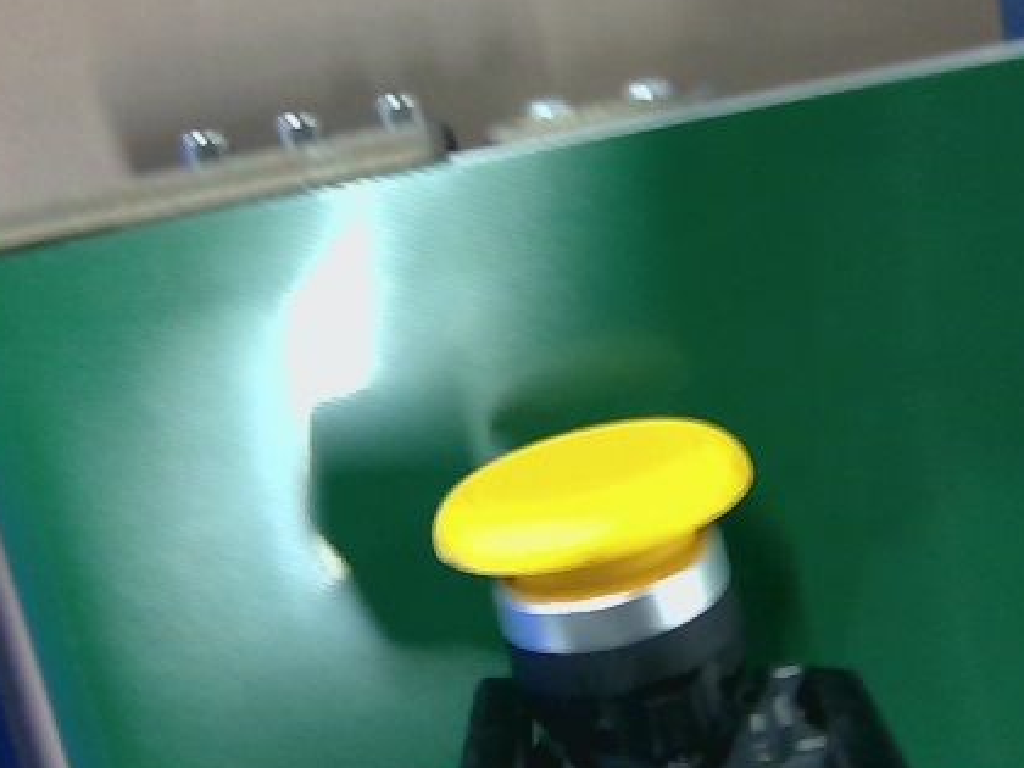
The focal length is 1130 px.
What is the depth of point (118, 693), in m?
0.169
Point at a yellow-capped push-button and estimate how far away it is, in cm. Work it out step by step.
Pixel: (598, 510)
Edges: (434, 544), (750, 480)
Size in the image = sqrt((750 - 434)^2 + (544 - 480)^2) = 322 px
True size: about 4.1 cm
Distance = focal length * true size / size in the image = 1130 * 4.1 / 322 = 14.4 cm
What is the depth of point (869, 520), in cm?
16.8
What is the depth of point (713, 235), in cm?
16.1
